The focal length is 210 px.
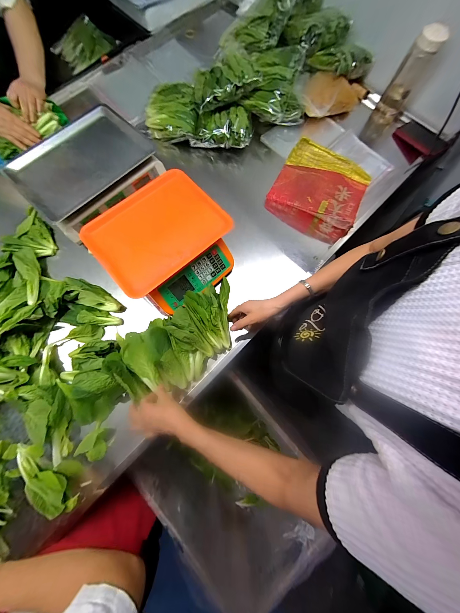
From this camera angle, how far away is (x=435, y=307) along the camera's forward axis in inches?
7.34

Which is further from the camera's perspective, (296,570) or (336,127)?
(336,127)

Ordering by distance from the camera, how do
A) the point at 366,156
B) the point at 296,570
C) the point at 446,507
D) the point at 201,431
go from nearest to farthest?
the point at 446,507 < the point at 201,431 < the point at 296,570 < the point at 366,156

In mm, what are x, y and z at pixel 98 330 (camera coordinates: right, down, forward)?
(-351, 64, 554)

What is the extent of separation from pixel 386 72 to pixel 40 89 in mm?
1202

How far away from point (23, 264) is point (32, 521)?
61.2cm

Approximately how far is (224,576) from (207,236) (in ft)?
3.135

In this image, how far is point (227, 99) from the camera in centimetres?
62.6

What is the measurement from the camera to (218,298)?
0.571 m

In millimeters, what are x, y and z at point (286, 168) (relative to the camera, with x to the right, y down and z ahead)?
(185, -453, 681)

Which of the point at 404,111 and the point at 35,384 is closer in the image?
the point at 35,384

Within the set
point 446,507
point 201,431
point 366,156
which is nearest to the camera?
point 446,507

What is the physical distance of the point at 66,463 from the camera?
491mm

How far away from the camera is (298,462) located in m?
0.336

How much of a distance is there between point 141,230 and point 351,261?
471 mm

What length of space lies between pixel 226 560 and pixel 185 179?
3.617 ft

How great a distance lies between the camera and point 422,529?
13.8cm

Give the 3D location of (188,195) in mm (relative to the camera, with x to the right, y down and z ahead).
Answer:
(-103, -273, 514)

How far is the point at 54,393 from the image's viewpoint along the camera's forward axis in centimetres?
49.1

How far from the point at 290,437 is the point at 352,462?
0.506 meters

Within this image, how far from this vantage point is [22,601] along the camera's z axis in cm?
31.5

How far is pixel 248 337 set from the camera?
0.553 meters

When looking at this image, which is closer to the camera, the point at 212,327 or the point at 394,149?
the point at 212,327
